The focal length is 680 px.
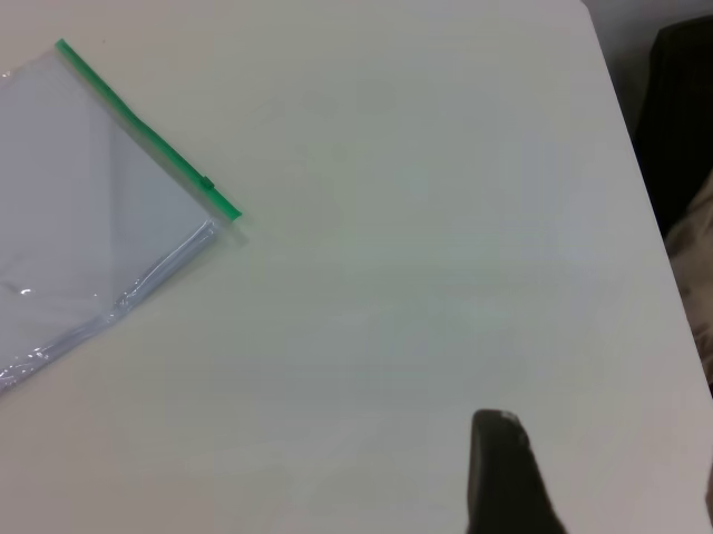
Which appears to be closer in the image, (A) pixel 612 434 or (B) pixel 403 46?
(A) pixel 612 434

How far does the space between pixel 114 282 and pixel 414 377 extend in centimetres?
25.3

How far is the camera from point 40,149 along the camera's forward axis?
622 mm

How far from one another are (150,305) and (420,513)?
0.260 m

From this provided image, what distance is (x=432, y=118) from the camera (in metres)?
0.649

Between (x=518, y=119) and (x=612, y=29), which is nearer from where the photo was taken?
(x=518, y=119)

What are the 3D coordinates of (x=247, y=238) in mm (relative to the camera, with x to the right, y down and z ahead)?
(-87, -29, 574)

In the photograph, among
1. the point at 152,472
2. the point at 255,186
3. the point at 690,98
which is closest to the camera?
the point at 152,472

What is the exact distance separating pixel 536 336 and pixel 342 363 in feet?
0.501

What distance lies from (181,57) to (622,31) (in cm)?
53.3

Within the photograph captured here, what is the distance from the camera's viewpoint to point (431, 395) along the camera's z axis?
0.504 metres

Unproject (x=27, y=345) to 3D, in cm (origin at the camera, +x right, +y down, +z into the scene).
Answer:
(-24.6, 5.6, 52.1)

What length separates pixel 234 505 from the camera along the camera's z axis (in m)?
0.462

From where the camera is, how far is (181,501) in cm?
46.3

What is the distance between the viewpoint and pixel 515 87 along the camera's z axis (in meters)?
0.671

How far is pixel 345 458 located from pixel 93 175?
339 millimetres

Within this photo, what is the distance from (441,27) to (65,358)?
49.3 cm

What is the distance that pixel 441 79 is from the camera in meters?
0.676

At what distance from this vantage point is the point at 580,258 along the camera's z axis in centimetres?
56.7

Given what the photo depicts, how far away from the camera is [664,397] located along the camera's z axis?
50.3 centimetres

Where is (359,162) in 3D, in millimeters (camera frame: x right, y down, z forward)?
(8, -101, 619)

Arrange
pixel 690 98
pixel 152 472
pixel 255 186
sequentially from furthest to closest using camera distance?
pixel 690 98 → pixel 255 186 → pixel 152 472
